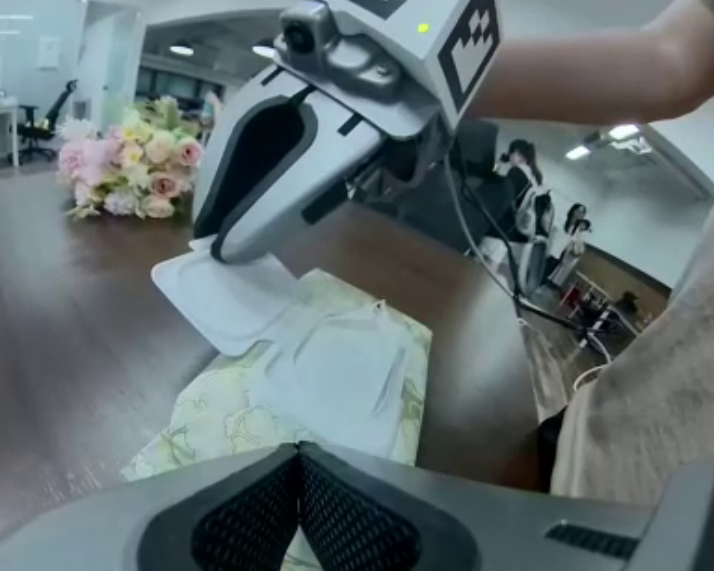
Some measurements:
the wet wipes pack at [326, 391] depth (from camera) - 4.6 inches
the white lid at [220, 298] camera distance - 5.1 inches
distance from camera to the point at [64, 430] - 3.3 inches
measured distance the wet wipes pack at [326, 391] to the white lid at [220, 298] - 2.8 inches
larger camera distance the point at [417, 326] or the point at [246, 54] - the point at [246, 54]
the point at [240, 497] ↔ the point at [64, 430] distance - 4.8 inches
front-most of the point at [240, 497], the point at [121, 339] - the point at [240, 497]
